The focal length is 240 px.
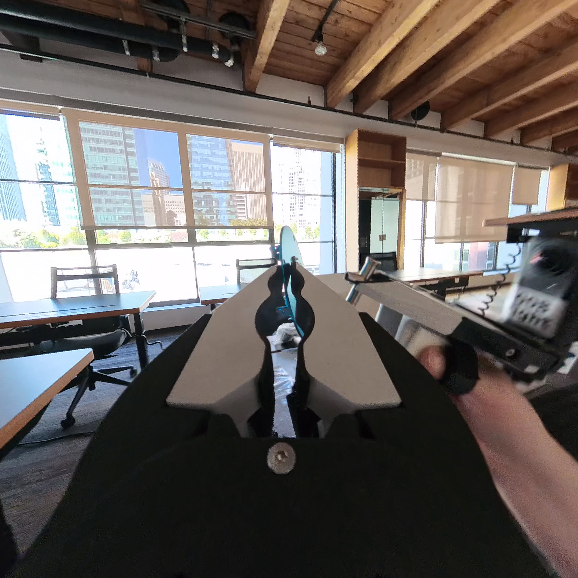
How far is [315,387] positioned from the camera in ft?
0.23

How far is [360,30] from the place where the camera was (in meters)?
2.72

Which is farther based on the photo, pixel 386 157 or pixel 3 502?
pixel 386 157

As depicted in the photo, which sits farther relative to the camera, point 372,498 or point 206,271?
point 206,271

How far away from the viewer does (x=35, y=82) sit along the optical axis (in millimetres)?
2547

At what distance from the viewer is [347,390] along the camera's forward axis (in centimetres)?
6.7

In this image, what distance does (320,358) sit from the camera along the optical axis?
0.08 metres

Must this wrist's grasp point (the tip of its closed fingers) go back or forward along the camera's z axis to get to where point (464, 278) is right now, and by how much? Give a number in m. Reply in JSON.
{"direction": "forward", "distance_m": 2.284}

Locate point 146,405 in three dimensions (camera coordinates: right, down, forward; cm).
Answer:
(-3.8, 3.1, 6.4)

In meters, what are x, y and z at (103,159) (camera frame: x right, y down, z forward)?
(-2.355, -1.643, 3.082)

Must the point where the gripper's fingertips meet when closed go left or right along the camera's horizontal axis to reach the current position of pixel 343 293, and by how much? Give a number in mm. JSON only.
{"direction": "right", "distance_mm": 227}

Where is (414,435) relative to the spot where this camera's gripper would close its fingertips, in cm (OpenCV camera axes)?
(3.0, 4.9, -9.5)

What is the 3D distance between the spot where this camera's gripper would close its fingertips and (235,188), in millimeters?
3935

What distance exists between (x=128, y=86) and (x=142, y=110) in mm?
252

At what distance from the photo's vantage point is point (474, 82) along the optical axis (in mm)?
3685

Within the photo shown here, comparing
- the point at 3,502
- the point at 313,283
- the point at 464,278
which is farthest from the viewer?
the point at 464,278

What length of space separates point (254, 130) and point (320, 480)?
4048 mm

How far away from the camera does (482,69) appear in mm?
3403

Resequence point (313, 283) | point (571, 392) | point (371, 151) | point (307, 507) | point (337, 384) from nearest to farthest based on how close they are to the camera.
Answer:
point (307, 507), point (337, 384), point (313, 283), point (571, 392), point (371, 151)

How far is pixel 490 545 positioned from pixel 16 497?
6.164ft

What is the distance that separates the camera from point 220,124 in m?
3.22

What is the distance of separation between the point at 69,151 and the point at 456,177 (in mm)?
6427

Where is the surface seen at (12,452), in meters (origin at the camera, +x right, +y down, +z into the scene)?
(-1.552, 0.917, 1.360)

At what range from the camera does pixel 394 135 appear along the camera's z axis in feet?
12.61

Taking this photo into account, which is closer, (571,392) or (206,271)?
(571,392)

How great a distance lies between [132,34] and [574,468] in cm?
349.2

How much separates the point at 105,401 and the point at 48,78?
338.3 centimetres
